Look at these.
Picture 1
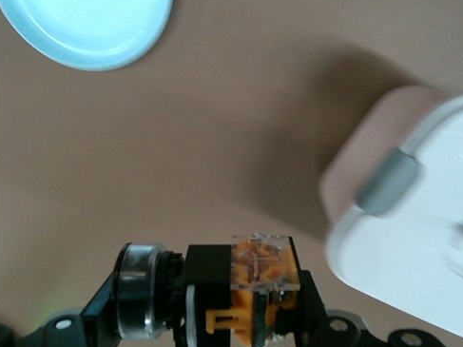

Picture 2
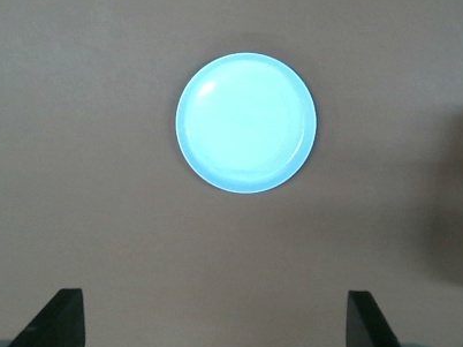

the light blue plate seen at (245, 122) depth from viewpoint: 60.2 centimetres
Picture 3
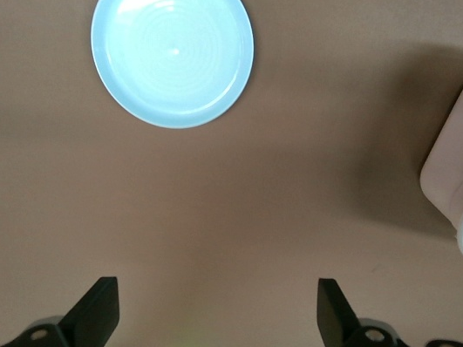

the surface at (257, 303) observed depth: 56.4 centimetres
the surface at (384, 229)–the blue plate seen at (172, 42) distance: 40.5 centimetres
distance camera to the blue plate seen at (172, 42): 39.7 centimetres
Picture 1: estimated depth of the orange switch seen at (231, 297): 12.3 centimetres
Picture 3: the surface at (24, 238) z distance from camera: 50.5 centimetres
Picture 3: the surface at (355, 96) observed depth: 43.1 centimetres
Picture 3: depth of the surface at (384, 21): 39.5 centimetres
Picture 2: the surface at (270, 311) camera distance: 64.8 centimetres
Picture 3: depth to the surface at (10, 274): 53.2 centimetres
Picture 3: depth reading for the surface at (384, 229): 51.2 centimetres
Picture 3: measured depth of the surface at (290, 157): 46.3 centimetres
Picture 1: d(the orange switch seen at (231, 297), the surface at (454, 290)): 37.7 centimetres
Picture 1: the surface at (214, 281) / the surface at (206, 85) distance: 35.3 centimetres
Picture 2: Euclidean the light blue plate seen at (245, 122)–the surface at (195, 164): 8.8 centimetres
